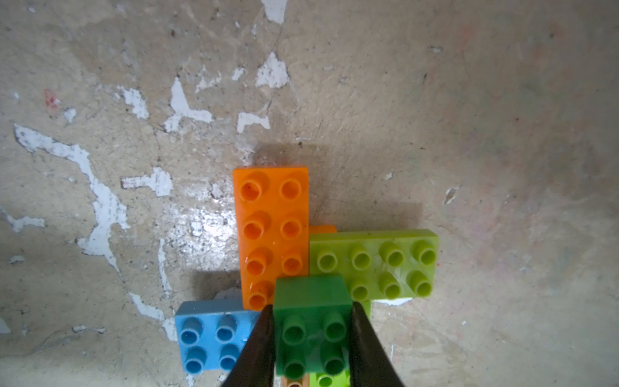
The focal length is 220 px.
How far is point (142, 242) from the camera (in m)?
0.113
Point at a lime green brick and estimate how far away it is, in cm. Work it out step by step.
Location: (375, 265)
Opposite edges: (309, 268), (436, 263)
Size in the image = sqrt((436 - 309)**2 + (268 - 263)**2) = 127 px
Physical size ~ 6.1 cm
Distance = focal length * physical size / size in the image = 220 * 6.1 / 127 = 10.6 cm
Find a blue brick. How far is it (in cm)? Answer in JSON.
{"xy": [208, 342], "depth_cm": 10.7}
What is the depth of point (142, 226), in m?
0.111
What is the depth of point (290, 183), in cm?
9.3
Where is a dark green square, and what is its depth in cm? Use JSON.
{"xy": [312, 335], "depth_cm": 8.7}
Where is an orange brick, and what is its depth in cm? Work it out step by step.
Location: (271, 231)
Opposite edges: (238, 239), (309, 236)
Size in the image = sqrt((309 - 238)**2 + (239 - 236)**2) = 71 px
Physical size ~ 3.1 cm
Distance = focal length * physical size / size in the image = 220 * 3.1 / 71 = 9.6 cm
